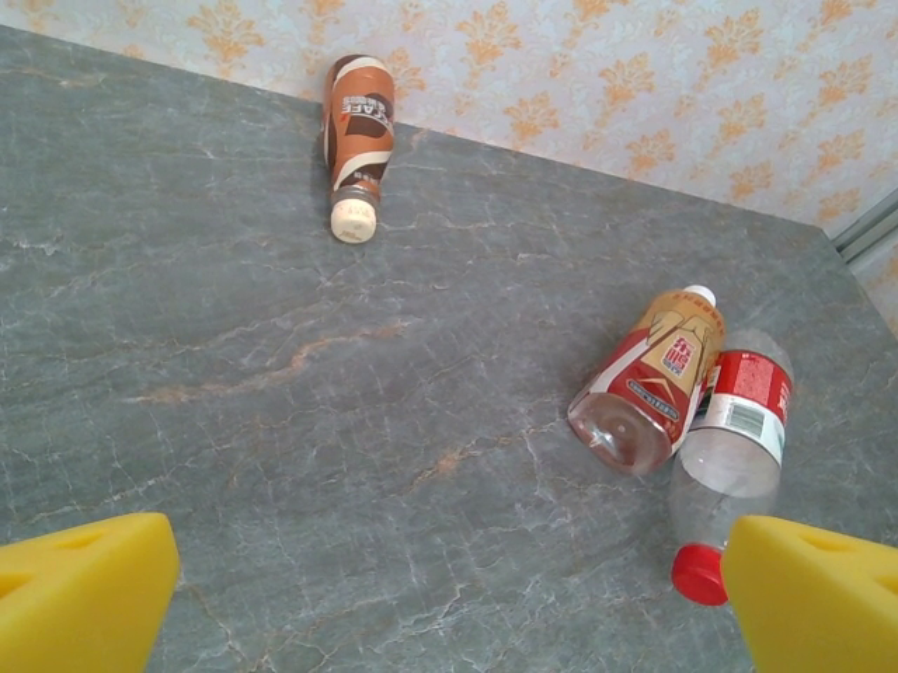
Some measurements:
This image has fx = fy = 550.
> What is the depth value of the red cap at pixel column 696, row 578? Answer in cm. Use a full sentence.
The distance from the camera to the red cap at pixel column 696, row 578 is 30.6 centimeters.
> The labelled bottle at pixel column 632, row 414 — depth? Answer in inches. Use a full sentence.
Along the camera's viewing axis, the labelled bottle at pixel column 632, row 414 is 13.5 inches out.
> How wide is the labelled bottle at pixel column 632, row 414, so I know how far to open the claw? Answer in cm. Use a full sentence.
The labelled bottle at pixel column 632, row 414 has a width of 6.2 centimeters.
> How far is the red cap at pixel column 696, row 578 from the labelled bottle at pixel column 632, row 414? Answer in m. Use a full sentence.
The direct distance between the red cap at pixel column 696, row 578 and the labelled bottle at pixel column 632, row 414 works out to 0.097 meters.
